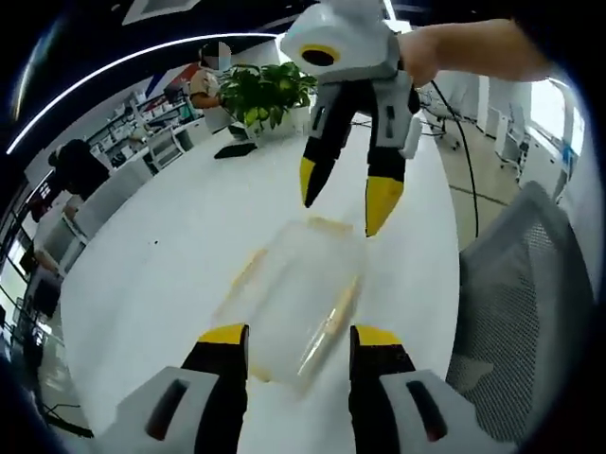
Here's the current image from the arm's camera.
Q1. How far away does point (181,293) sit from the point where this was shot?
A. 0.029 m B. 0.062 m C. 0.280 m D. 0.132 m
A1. C. 0.280 m

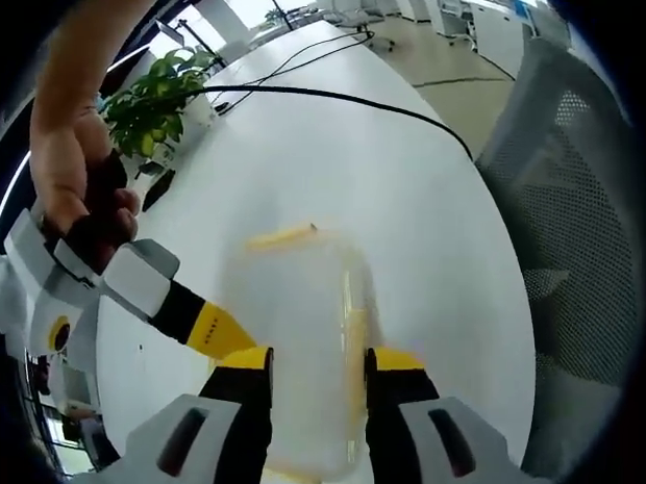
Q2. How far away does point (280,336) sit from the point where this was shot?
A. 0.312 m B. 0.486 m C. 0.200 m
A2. C. 0.200 m

